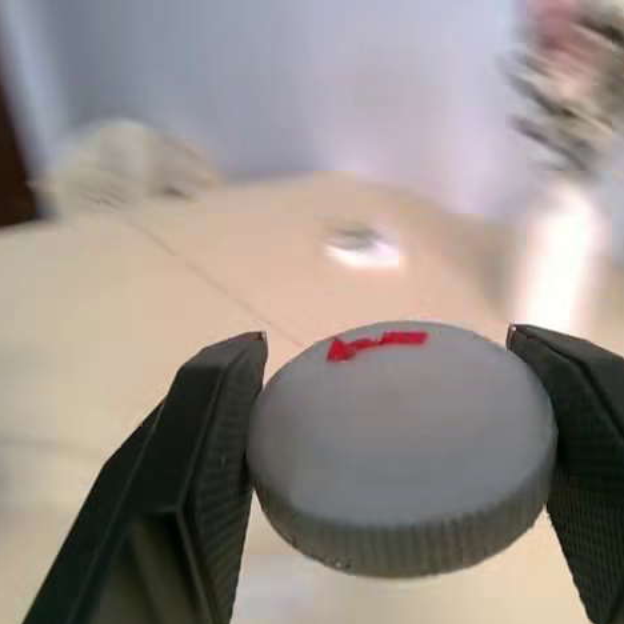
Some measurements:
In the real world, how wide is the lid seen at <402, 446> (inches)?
approximately 1.8 inches
